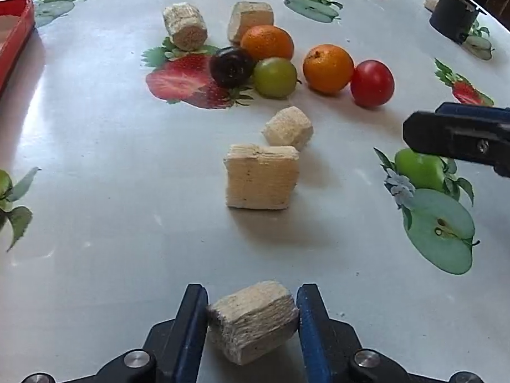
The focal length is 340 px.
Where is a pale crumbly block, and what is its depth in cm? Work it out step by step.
Location: (254, 322)
Endpoints: (215, 341), (294, 301)
Apparent size = √((294 - 215)² + (341 - 301)²) = 89 px
Actual size ≈ 3.1 cm
Distance = focal length × actual size / apparent size = 340 × 3.1 / 89 = 11.8 cm
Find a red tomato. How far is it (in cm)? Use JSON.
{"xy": [372, 82], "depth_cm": 20.8}
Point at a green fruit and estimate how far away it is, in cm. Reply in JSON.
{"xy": [274, 77], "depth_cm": 19.9}
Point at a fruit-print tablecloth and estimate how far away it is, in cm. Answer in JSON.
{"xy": [112, 196], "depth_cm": 15.4}
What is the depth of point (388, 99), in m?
0.216
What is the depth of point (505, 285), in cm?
16.6
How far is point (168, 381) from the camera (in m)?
0.074
